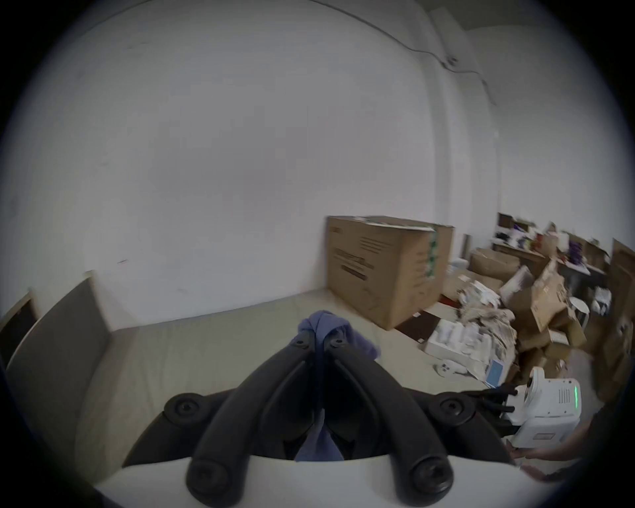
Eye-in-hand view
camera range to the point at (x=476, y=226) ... 2143 millimeters
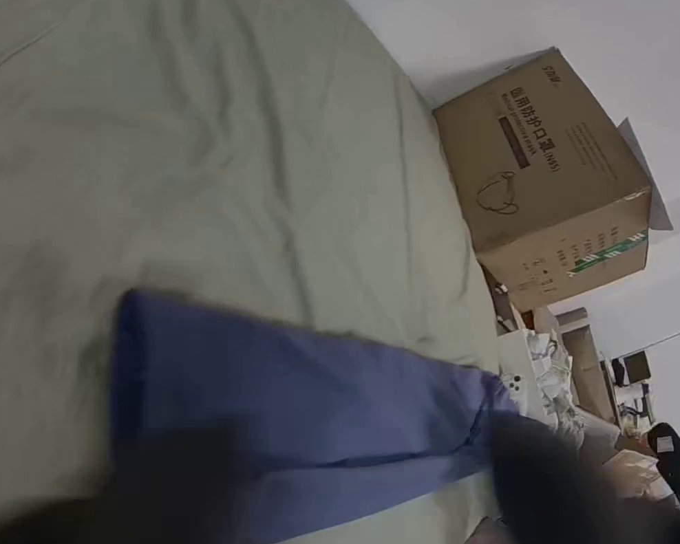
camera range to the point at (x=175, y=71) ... 274 millimeters
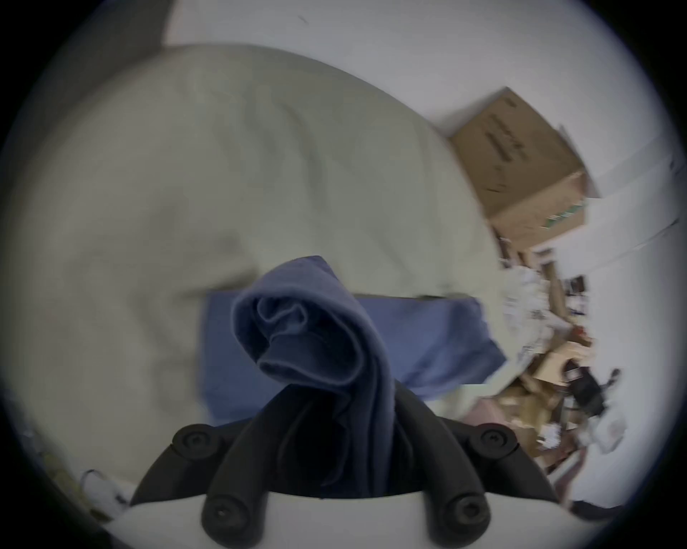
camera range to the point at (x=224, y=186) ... 198 millimeters
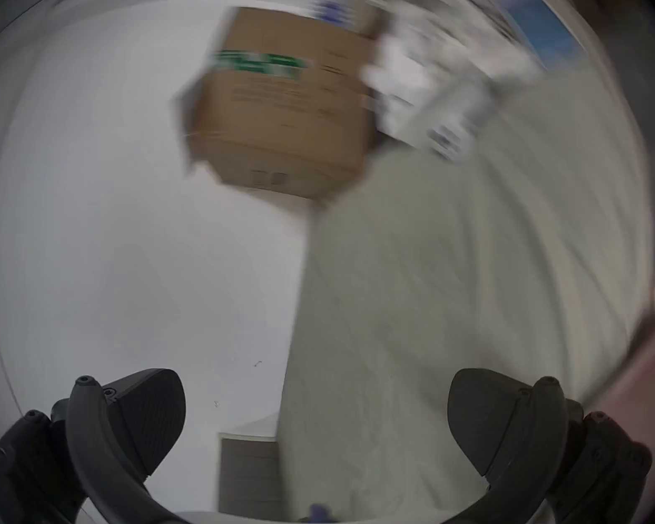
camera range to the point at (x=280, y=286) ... 1208 millimeters
